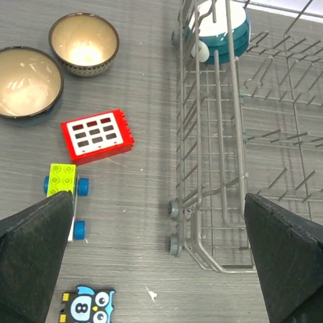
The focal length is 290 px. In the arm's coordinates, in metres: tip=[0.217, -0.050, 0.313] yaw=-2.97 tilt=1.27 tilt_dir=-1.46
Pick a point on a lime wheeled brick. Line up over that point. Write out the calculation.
Lime wheeled brick: at (63, 181)
Where the gripper would land: (120, 253)
Gap right in the image ≈ -0.084 m
Gap up in the image ≈ 0.083 m
Image right, in the arm's axes = (cos(yaw), sin(yaw)) = (cos(-2.97), sin(-2.97)) = (-0.985, -0.171)
Image up, in the arm's axes = (-sin(yaw), cos(yaw)) = (0.171, -0.985)
Move = gap right × image right + gap up × image up = -0.084 × (-0.985, -0.171) + 0.083 × (0.171, -0.985) = (0.097, -0.067) m
Target = tip + move = (0.217, -0.050) + (0.097, -0.067) = (0.314, -0.117) m
Distance to move = √(0.097² + (-0.067)²) = 0.118 m
Lined up before the move (within 0.02 m)? 0.118 ≥ 0.02, so no
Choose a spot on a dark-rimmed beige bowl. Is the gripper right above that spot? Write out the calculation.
Dark-rimmed beige bowl: at (17, 81)
Where the gripper would land: (120, 253)
Gap right in the image ≈ -0.176 m
Gap up in the image ≈ 0.248 m
Image right, in the arm's axes = (cos(yaw), sin(yaw)) = (cos(-2.97), sin(-2.97)) = (-0.985, -0.171)
Image up, in the arm's axes = (-sin(yaw), cos(yaw)) = (0.171, -0.985)
Move = gap right × image right + gap up × image up = -0.176 × (-0.985, -0.171) + 0.248 × (0.171, -0.985) = (0.216, -0.214) m
Target = tip + move = (0.217, -0.050) + (0.216, -0.214) = (0.433, -0.264) m
Distance to move = √(0.216² + (-0.214)²) = 0.304 m
Lined up (within 0.02 m)? 0.304 ≥ 0.02, so no
